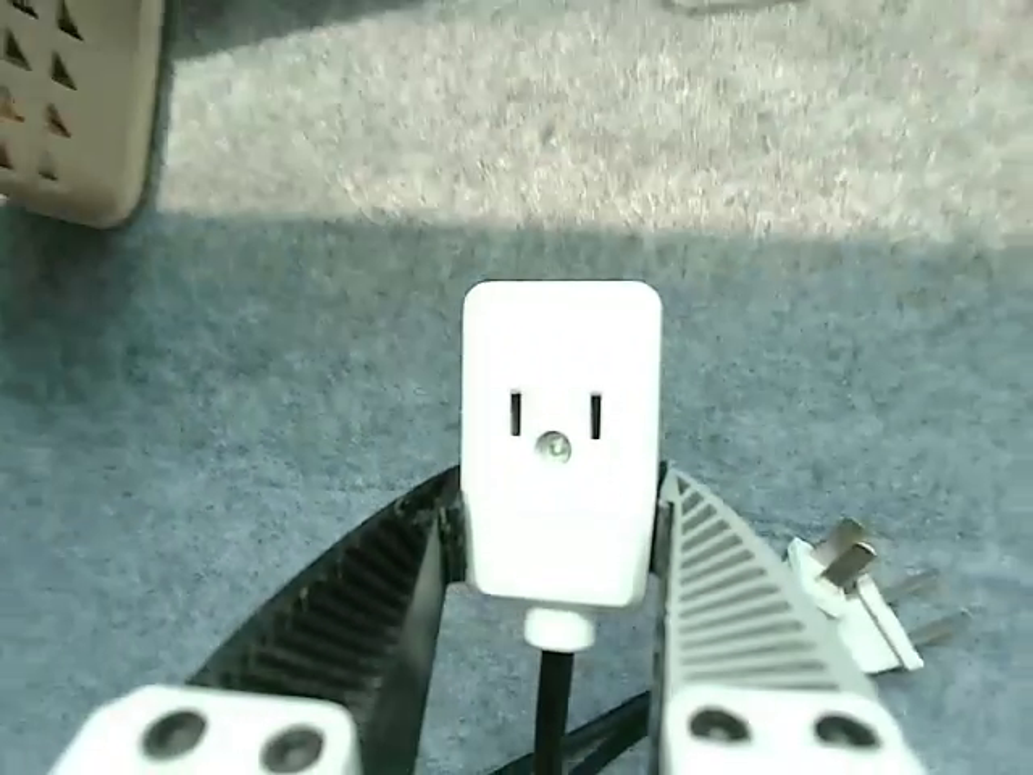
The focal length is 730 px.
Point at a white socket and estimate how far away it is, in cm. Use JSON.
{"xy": [560, 388], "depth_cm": 11.9}
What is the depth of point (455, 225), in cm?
22.5
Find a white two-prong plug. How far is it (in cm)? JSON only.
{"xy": [865, 598], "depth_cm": 18.6}
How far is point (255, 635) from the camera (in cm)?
8.7
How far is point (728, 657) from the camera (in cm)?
8.5
